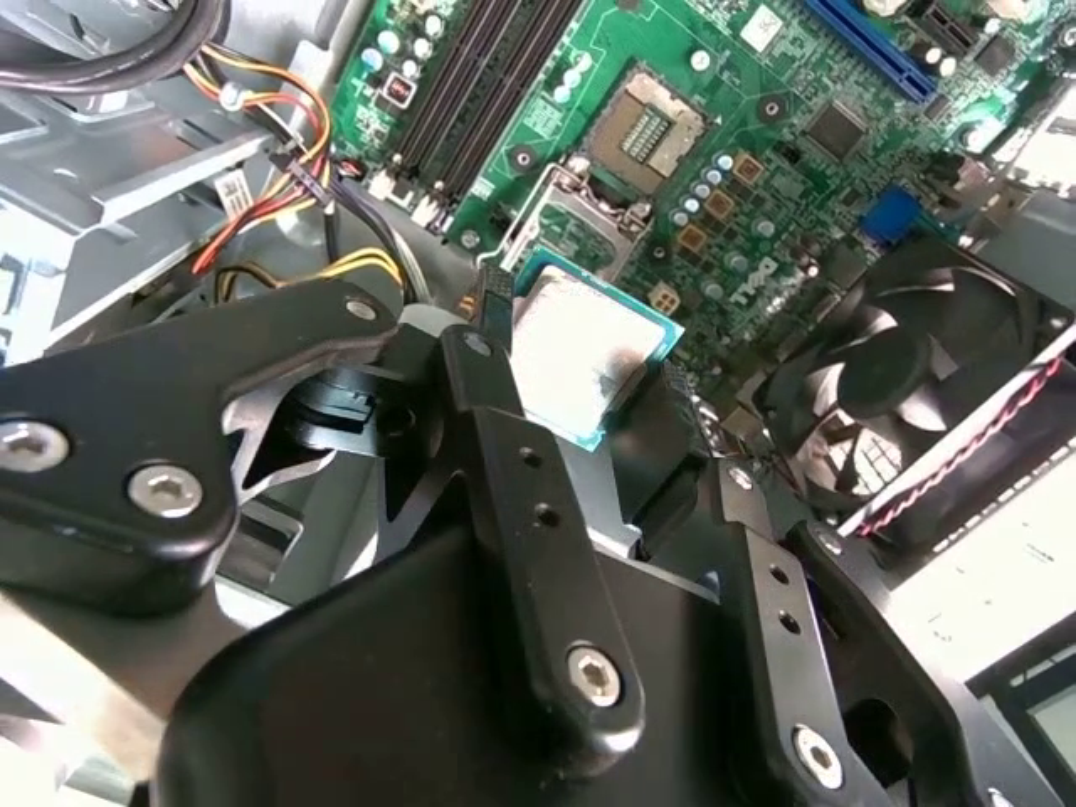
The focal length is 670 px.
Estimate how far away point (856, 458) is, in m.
0.229
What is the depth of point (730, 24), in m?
0.260
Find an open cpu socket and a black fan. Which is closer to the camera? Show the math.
Open cpu socket: pixel (649, 121), depth ≈ 27.9 cm
Black fan: pixel (908, 387), depth ≈ 21.3 cm
Depths: 21.3 < 27.9
Closer: black fan
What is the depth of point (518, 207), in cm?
29.9
